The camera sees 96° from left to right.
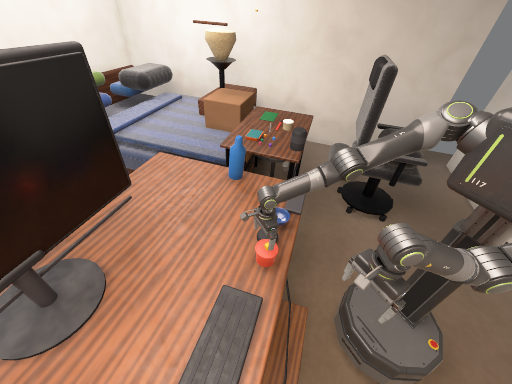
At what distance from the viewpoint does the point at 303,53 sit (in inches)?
112.37

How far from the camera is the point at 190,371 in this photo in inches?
25.91

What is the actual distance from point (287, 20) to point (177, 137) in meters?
1.921

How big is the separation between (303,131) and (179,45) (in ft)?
8.759

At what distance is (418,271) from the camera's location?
45.29 inches

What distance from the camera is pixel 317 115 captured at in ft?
10.656

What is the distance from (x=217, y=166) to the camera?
4.958 ft

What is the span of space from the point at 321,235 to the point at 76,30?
3682 millimetres

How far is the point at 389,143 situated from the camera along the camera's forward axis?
72.3 cm

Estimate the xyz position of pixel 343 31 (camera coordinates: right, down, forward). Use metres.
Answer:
(0.993, -1.821, 2.611)

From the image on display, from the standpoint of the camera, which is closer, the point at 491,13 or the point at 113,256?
the point at 113,256

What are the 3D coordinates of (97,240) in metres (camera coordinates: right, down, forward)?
(-0.695, 0.213, 1.009)

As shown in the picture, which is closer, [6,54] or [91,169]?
[6,54]

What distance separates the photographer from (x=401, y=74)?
2686 mm

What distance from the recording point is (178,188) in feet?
4.314

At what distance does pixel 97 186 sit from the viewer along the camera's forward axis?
849 mm

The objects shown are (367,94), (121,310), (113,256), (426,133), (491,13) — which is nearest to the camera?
(426,133)

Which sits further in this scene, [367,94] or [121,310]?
[367,94]

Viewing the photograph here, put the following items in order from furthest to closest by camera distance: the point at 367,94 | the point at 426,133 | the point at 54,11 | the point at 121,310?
the point at 54,11, the point at 367,94, the point at 121,310, the point at 426,133

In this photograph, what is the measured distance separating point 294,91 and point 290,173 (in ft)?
6.149

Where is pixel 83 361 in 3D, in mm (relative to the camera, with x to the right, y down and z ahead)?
(-507, 498, 677)

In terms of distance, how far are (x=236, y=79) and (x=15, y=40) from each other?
2.333m

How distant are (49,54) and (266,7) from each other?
281.9 cm
